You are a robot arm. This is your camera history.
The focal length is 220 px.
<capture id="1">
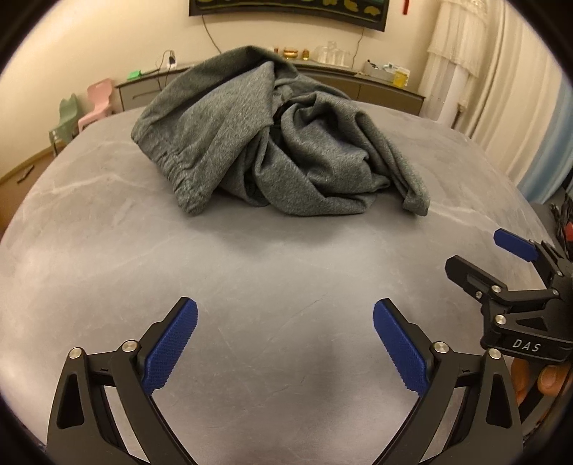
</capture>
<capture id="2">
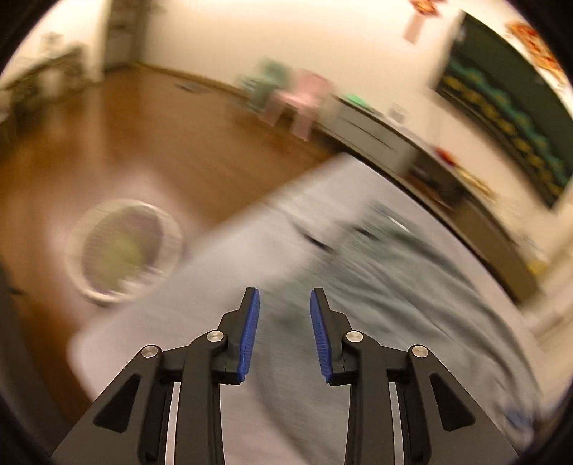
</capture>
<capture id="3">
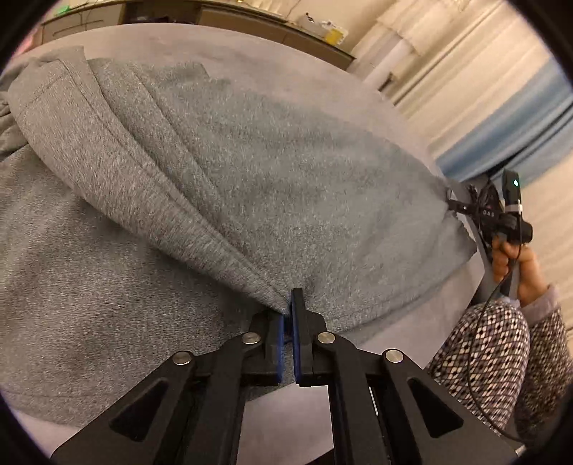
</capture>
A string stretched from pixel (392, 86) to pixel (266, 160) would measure 2064 millimetres.
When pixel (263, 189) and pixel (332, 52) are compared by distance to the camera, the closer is pixel (263, 189).
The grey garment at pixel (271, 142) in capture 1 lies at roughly 171 millimetres from the camera.
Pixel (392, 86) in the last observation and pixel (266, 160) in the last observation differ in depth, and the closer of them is pixel (266, 160) in the last observation.
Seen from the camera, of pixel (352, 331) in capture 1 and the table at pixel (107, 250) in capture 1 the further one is the table at pixel (107, 250) in capture 1.
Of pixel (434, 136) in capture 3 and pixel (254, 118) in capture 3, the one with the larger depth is pixel (434, 136) in capture 3.
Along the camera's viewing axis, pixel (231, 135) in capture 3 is 158 millimetres out.
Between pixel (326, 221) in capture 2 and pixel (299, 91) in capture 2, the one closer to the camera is pixel (326, 221) in capture 2.
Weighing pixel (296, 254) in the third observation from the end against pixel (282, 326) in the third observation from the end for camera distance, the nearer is pixel (282, 326) in the third observation from the end.
